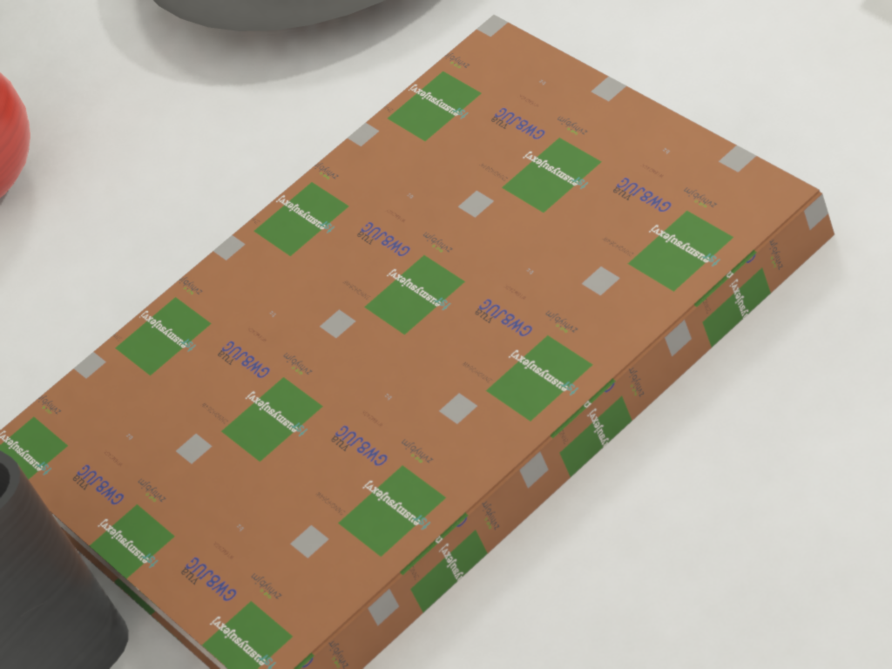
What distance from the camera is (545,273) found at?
839 mm

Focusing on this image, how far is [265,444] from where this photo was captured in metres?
0.828

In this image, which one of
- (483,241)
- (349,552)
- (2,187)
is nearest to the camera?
(349,552)

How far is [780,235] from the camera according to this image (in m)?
0.822

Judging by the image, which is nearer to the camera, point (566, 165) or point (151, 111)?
point (566, 165)

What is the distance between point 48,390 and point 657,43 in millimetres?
243

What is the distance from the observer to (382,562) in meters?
0.781

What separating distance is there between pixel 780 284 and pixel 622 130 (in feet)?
0.262

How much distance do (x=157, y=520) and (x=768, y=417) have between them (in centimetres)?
19.1

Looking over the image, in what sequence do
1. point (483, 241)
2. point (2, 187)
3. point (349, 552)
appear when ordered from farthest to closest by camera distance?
point (2, 187) > point (483, 241) > point (349, 552)

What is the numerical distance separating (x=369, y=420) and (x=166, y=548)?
0.242 feet

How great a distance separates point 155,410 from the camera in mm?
853

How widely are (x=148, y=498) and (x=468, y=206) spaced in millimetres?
144

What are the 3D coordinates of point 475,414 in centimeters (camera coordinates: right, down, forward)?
(0.9, 2.4, 80.9)

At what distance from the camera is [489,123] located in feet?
2.935

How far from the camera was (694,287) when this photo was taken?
0.815m

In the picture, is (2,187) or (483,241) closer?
(483,241)

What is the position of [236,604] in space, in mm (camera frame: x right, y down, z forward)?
(-62, 80, 788)

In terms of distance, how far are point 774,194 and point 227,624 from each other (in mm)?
217

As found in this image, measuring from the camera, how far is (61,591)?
30.99 inches

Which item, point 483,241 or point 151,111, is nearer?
point 483,241

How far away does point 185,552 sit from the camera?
808 mm

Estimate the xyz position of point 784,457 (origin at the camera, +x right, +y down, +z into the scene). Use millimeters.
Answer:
(100, 37, 787)
